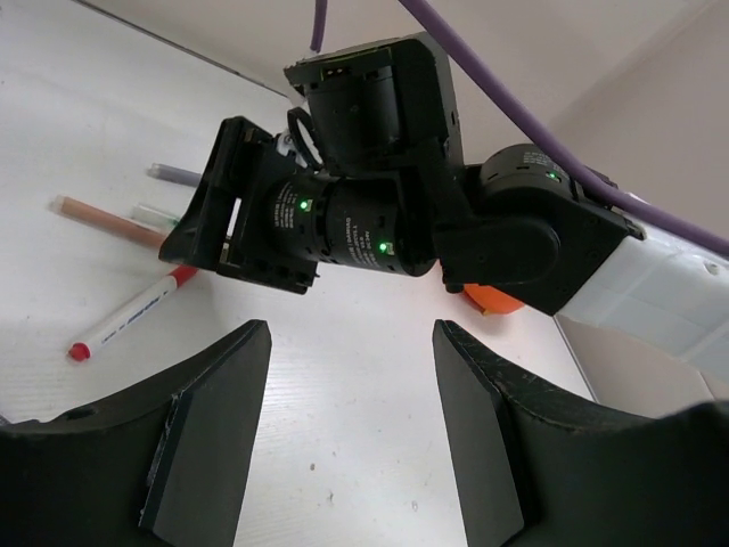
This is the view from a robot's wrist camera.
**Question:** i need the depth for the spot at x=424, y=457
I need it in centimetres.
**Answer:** about 43.1 cm

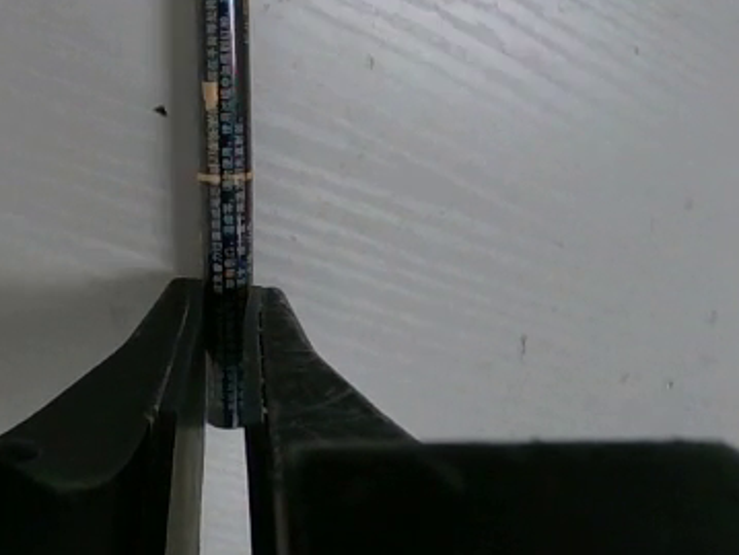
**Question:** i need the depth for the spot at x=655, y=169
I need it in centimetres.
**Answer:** about 18.7 cm

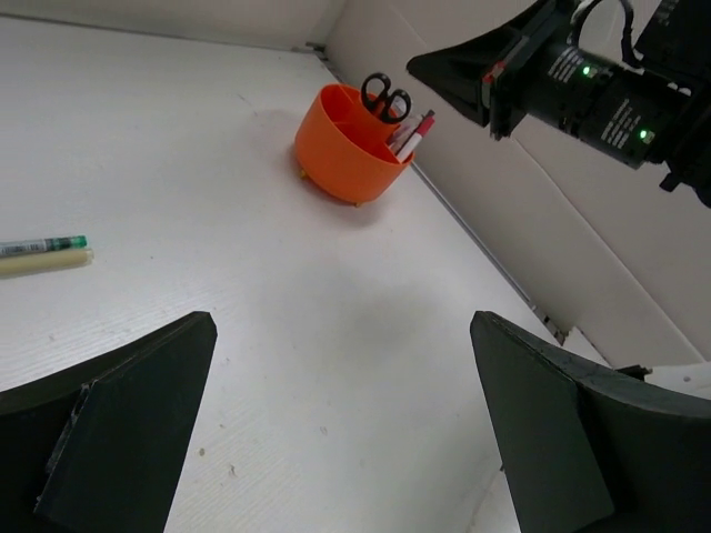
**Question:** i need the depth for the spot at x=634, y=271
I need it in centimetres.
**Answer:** about 69.5 cm

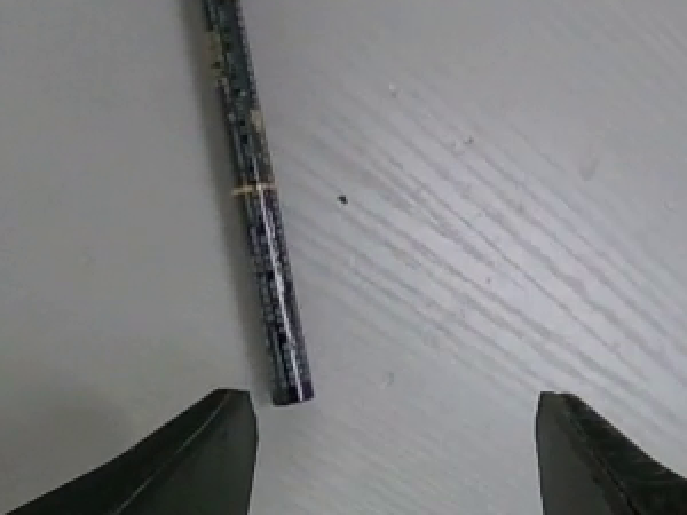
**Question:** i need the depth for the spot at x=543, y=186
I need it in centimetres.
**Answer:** about 22.4 cm

